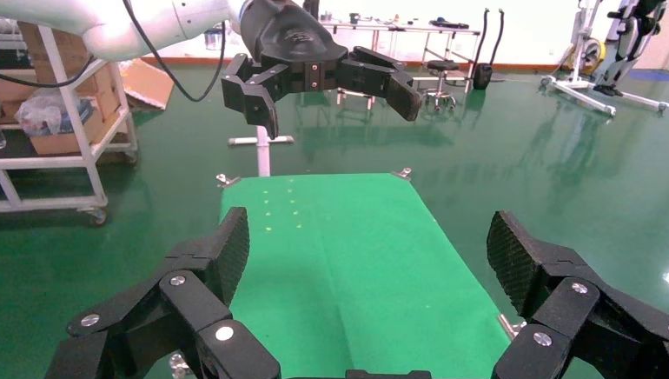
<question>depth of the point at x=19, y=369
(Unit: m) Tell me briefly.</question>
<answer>The point at x=19, y=369 lies at roughly 1.284 m from the camera.</answer>
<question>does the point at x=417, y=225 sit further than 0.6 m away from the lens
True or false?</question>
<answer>true</answer>
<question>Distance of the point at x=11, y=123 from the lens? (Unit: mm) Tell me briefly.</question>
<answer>The distance from the camera to the point at x=11, y=123 is 1927 mm.</answer>
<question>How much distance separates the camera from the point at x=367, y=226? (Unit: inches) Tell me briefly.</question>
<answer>Looking through the camera, the point at x=367, y=226 is about 40.5 in away.</answer>
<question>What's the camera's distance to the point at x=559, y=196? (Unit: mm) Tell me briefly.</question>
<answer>The z-distance from the camera to the point at x=559, y=196 is 2398 mm.</answer>
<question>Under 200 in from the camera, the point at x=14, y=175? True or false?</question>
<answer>true</answer>
